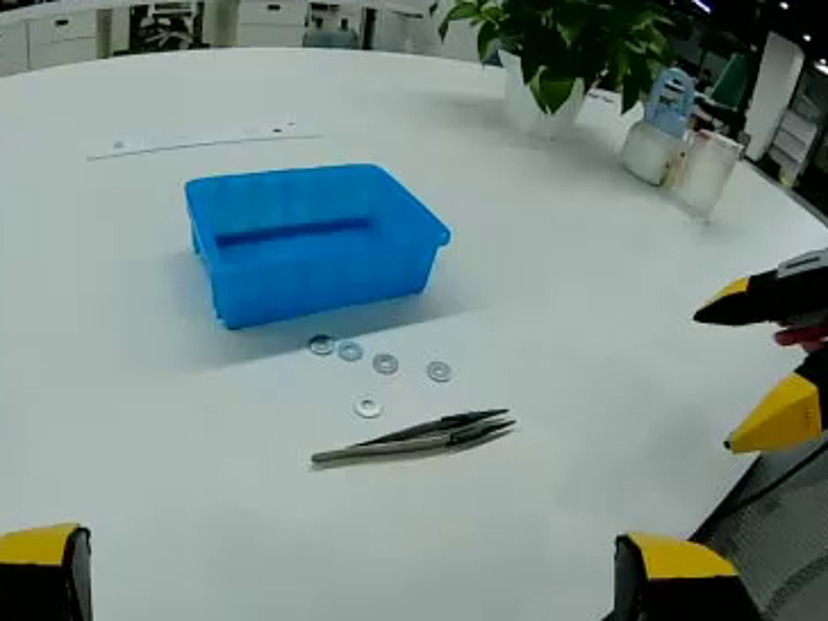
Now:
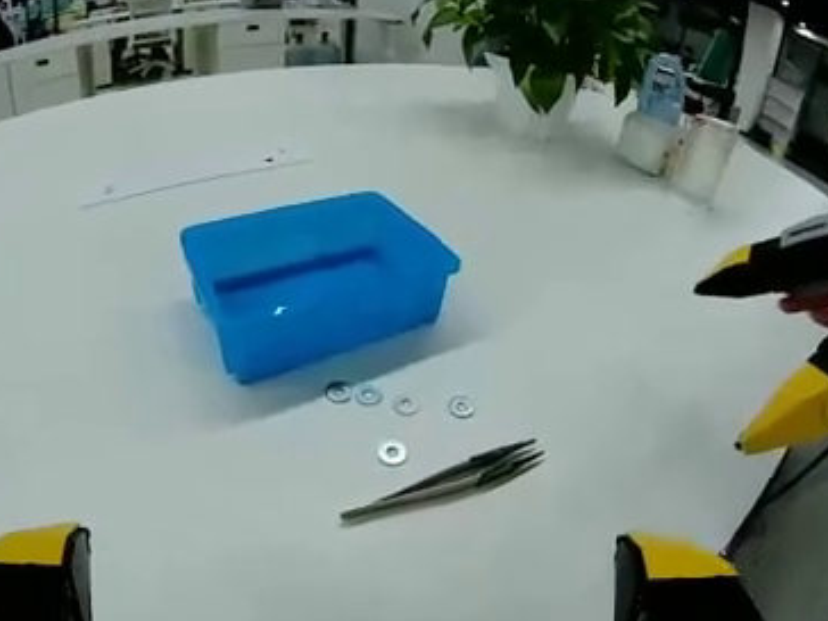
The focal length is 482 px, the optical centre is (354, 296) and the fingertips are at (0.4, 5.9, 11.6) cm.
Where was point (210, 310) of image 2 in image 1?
[207, 260]
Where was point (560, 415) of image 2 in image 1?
[543, 394]
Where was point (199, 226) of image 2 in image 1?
[202, 180]
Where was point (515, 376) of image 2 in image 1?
[497, 349]
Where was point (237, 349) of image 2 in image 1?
[229, 297]
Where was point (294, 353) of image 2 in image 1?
[283, 307]
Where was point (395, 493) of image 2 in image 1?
[366, 442]
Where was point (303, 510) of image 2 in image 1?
[279, 454]
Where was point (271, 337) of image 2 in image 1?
[263, 290]
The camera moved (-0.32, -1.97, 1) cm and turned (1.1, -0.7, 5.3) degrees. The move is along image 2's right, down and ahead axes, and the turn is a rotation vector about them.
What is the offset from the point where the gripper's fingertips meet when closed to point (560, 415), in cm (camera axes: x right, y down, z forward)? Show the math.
In image 1: (543, 394)
Lens distortion: too large to triangulate
Depth: about 28.8 cm
Right of the camera: about 13.5 cm
Down from the camera: about 7.8 cm
From the fingertips = (right, down, depth) - fingertips = (13.5, 7.8, 28.8) - (0.4, 5.9, 11.6) = (13.1, 1.9, 17.2) cm
If I closed now, would that point be between the fingertips? no
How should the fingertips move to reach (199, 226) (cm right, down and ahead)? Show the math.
In image 1: (202, 180)
Lens distortion: too large to triangulate
Depth: about 33.2 cm
Right of the camera: about -11.2 cm
Down from the camera: about -5.0 cm
From the fingertips = (right, down, depth) - fingertips = (-11.2, -5.0, 33.2) - (0.4, 5.9, 11.6) = (-11.6, -10.9, 21.6) cm
If I closed now, would that point be between the fingertips? no
